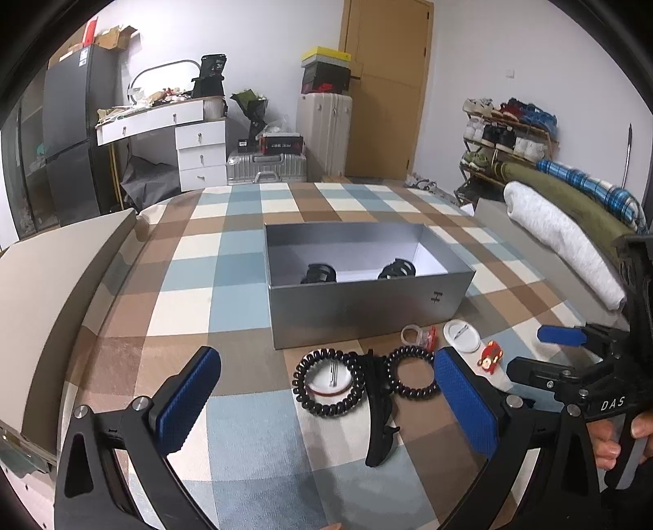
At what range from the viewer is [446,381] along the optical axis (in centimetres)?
9.4

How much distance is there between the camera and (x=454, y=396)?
8.4 cm

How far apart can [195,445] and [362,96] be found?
2378mm

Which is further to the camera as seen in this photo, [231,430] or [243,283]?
[243,283]

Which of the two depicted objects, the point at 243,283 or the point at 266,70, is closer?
the point at 243,283

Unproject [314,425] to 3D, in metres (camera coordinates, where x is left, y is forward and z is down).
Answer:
(0.008, 0.147, 0.098)

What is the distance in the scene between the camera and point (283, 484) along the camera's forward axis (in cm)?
11.1

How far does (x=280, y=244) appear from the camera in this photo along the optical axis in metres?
0.243

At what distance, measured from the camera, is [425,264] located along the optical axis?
0.271 m

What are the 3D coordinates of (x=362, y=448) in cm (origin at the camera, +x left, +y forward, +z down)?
(-2.3, 13.5, 11.0)

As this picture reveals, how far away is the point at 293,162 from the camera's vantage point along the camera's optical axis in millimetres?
1336

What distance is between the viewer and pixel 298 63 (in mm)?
1408

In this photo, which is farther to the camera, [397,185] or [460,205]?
[397,185]

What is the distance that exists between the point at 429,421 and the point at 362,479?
0.216 ft

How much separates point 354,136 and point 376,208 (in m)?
1.891

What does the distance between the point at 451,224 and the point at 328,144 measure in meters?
1.327

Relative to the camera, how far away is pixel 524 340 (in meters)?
0.217

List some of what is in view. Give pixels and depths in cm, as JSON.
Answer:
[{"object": "checked cloth", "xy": [229, 253], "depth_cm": 29.9}, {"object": "white round pin badge", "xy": [461, 334], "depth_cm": 22.0}, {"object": "silver open box", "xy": [359, 304], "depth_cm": 18.5}, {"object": "red charm", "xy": [490, 357], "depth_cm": 18.4}]
